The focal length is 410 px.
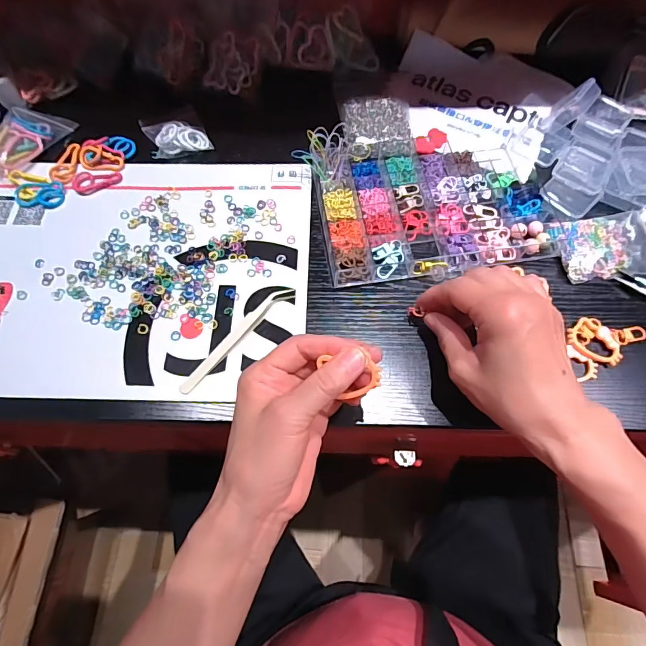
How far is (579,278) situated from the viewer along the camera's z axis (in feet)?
1.177

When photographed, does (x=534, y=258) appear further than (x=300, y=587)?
No

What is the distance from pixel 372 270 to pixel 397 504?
78.6 centimetres

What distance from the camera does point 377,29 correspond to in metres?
0.460

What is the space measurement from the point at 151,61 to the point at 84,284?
0.260 meters

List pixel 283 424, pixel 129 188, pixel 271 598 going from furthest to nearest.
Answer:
pixel 271 598
pixel 129 188
pixel 283 424

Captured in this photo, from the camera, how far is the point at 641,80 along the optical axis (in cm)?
42.8

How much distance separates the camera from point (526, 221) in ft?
1.228

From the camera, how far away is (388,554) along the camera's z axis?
947mm

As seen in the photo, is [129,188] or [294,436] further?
[129,188]

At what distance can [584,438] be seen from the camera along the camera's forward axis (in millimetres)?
246

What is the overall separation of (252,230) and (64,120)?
24.9cm

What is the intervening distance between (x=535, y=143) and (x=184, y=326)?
0.399 meters

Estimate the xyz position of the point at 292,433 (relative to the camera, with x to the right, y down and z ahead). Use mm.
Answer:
(-18, 66, 241)

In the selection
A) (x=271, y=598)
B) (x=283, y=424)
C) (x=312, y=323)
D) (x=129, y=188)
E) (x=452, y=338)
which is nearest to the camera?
(x=283, y=424)

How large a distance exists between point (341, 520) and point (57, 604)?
610mm

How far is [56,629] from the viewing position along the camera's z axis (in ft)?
2.703

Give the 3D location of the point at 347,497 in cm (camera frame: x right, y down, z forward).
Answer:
(5.9, 42.0, 97.6)

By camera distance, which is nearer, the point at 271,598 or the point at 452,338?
the point at 452,338

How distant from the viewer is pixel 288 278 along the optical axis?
1.191ft

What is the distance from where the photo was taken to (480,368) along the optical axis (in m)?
0.268

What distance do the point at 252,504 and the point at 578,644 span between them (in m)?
1.052

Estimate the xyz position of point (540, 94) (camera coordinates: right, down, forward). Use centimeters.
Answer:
(23.8, -25.0, 44.4)
